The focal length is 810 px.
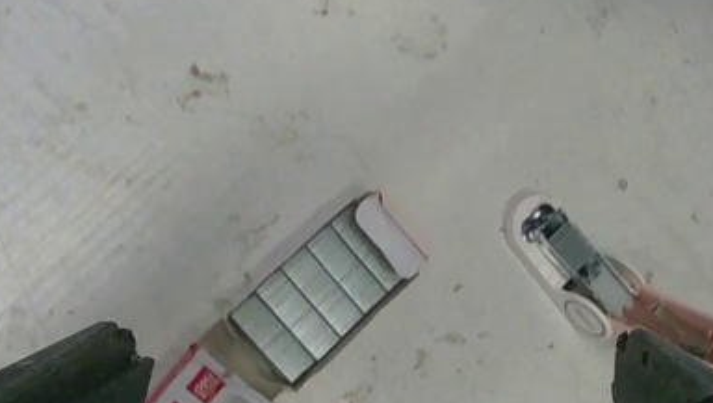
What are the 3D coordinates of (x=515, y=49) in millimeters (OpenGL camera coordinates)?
(69, 66, -349)

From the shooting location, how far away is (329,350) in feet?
0.992

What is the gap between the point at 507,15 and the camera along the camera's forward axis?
0.350 metres

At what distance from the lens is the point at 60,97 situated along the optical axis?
0.954 ft

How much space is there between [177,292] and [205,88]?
0.077 meters

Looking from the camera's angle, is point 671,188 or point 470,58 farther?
point 671,188

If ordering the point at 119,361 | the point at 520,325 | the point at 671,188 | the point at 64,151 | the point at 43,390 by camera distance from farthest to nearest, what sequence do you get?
the point at 671,188 → the point at 520,325 → the point at 64,151 → the point at 119,361 → the point at 43,390

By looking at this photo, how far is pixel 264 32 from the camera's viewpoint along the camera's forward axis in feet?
1.037

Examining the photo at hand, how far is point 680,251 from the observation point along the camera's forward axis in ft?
1.194

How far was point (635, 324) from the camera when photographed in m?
0.320

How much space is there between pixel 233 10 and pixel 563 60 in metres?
0.145

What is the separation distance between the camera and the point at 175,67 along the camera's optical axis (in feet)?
0.999

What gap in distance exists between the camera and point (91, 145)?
29.2 centimetres

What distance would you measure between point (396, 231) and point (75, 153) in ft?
0.388

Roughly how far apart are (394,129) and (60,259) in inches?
5.34

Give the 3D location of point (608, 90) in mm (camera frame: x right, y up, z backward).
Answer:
(114, 50, -361)

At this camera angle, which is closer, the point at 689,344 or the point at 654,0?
the point at 689,344

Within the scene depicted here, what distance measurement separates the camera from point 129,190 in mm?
294

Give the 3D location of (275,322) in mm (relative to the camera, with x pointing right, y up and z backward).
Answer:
(-29, -45, -298)

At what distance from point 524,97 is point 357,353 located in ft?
0.433

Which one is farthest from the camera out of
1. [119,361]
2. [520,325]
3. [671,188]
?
[671,188]

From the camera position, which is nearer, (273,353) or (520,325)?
(273,353)

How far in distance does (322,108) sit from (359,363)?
10.1 cm
